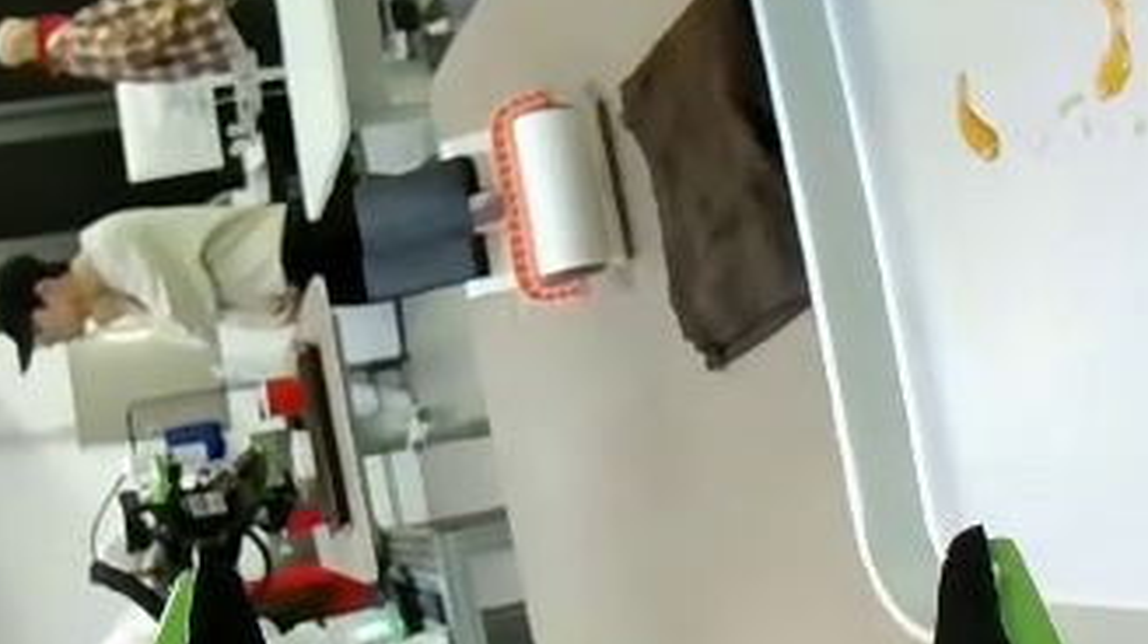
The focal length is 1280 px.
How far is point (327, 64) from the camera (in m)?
2.038
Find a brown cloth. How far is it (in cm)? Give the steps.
Position in the image: (698, 96)
Endpoints: (678, 23), (750, 347)
Size in pixels = sqrt((750 - 678)^2 + (347 - 23)^2) = 332 px
Physical size: about 17.2 cm
Distance = focal length * physical size / size in pixels = 1280 * 17.2 / 332 = 66.3 cm
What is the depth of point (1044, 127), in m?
0.402
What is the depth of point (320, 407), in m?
2.461
